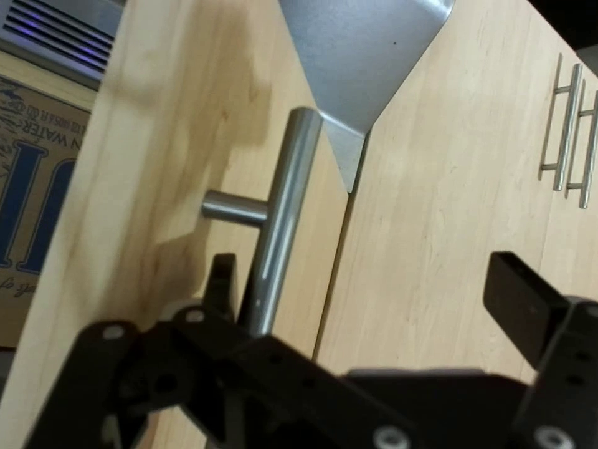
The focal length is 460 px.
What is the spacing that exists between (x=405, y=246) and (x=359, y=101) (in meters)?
0.175

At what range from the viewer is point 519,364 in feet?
2.179

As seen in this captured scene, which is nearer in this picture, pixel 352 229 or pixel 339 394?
pixel 339 394

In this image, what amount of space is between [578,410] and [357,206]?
1.316ft

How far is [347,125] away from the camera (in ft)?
1.525

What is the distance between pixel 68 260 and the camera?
0.412 ft

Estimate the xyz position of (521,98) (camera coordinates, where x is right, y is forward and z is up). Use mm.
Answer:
(305, 644, 173)

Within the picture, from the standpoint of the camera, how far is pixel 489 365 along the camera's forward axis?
62.1 cm

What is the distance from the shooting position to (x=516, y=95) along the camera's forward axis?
637 mm

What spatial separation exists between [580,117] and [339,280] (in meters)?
0.526

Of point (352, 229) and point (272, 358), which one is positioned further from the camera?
point (352, 229)

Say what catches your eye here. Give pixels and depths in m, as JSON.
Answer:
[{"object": "printed cardboard box", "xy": [3, 181], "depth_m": 0.306}]

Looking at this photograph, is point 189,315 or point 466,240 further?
point 466,240

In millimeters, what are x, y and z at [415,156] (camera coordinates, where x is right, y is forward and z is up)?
(131, 525, 77)

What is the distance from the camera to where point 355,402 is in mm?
78

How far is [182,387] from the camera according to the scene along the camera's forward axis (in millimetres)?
115

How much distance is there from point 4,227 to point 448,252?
0.464 m

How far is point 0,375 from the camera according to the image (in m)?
0.547
